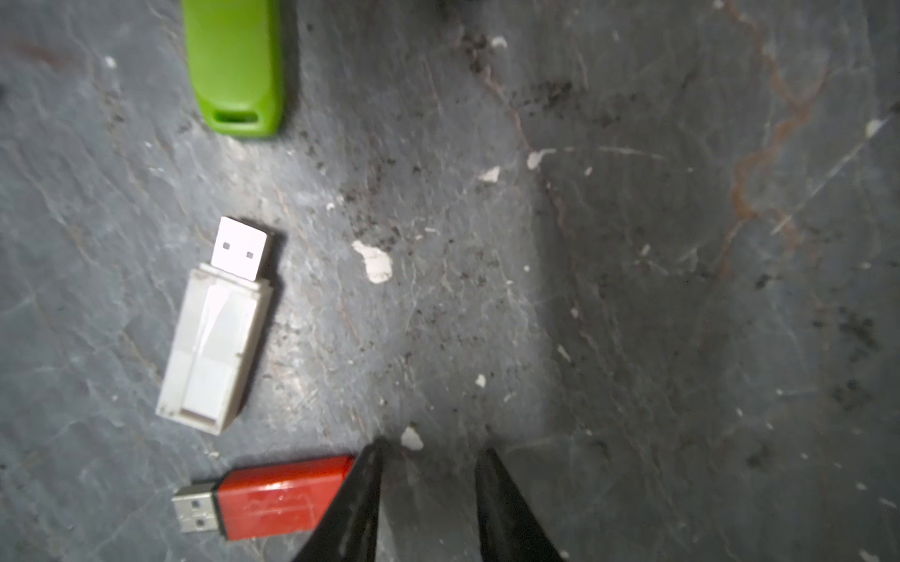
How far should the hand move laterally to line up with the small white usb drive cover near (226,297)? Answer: 0.054 m to the left.
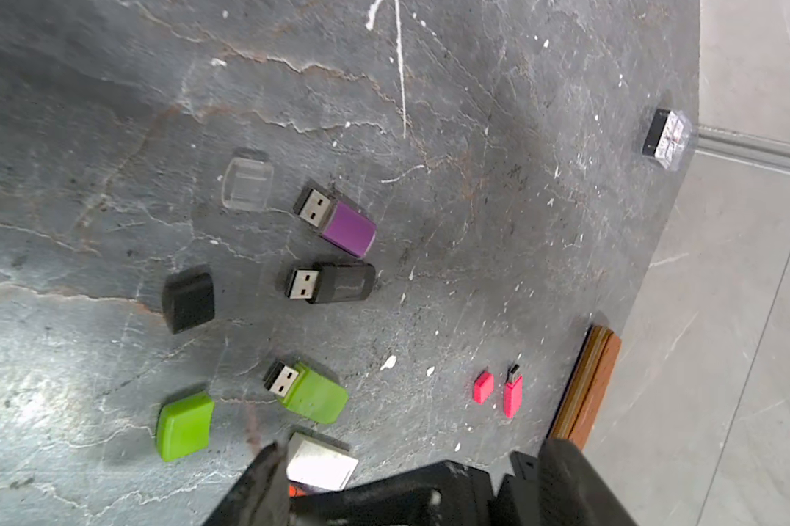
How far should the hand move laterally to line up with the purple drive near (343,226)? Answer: 0.032 m to the left.
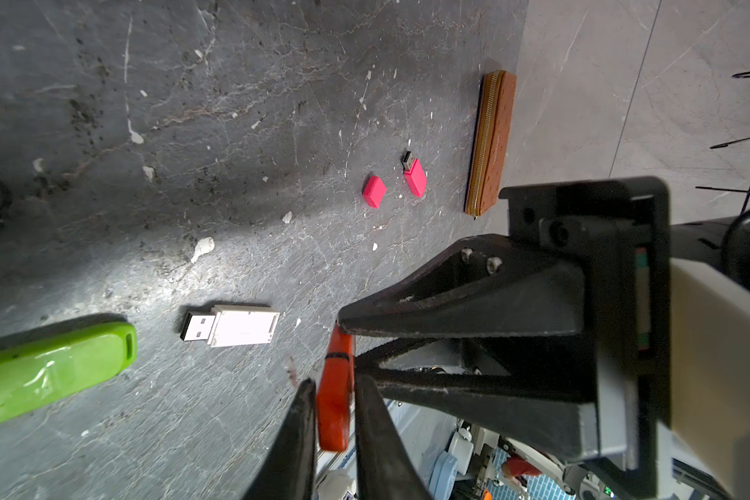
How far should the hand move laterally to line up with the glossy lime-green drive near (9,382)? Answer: 0.099 m to the left.
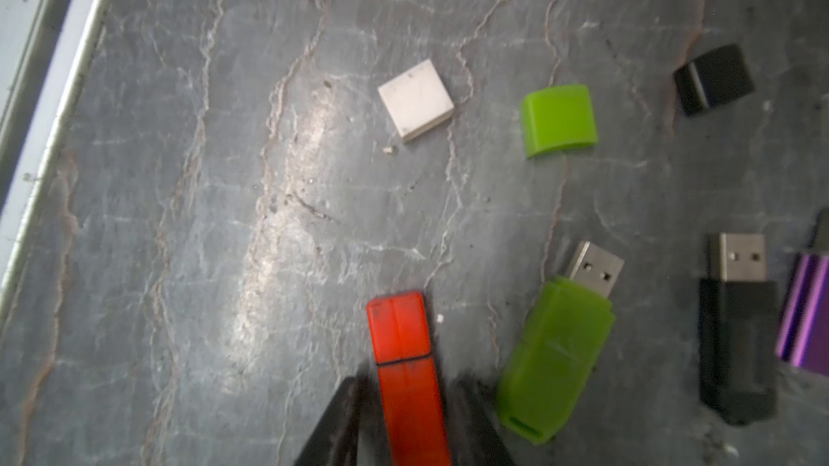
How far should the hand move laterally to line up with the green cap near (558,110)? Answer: 0.042 m to the right.
